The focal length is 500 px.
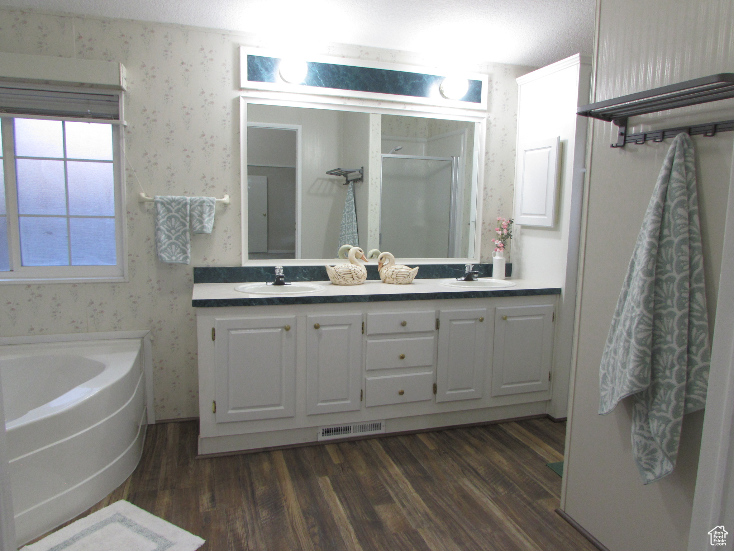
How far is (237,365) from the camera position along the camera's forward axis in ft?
8.04

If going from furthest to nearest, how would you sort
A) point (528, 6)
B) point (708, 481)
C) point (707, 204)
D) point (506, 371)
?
1. point (506, 371)
2. point (528, 6)
3. point (707, 204)
4. point (708, 481)

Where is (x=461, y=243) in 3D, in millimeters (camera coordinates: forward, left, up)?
(3383, -641, 216)

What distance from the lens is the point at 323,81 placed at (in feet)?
9.61

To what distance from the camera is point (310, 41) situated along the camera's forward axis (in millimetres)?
2887

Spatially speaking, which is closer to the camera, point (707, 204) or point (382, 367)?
point (707, 204)

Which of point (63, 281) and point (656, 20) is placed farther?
point (63, 281)

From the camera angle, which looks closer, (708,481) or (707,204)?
(708,481)

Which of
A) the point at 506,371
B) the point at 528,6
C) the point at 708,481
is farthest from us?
the point at 506,371

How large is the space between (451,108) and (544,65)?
719 millimetres

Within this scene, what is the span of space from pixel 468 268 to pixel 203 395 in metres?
1.79

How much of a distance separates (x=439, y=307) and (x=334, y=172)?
3.43ft

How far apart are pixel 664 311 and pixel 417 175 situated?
6.51 feet

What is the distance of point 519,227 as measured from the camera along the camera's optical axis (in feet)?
11.0

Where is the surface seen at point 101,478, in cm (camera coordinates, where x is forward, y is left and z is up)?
(212, 113, -87)

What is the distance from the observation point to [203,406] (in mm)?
2455

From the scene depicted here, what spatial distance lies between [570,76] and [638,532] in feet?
7.75

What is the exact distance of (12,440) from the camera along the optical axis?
5.83 feet

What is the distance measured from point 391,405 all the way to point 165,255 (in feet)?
4.87

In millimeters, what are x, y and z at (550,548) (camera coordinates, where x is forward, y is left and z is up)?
(1867, -689, -1025)

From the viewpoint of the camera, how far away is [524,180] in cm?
326

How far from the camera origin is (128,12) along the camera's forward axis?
2.53m

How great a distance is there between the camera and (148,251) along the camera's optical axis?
110 inches
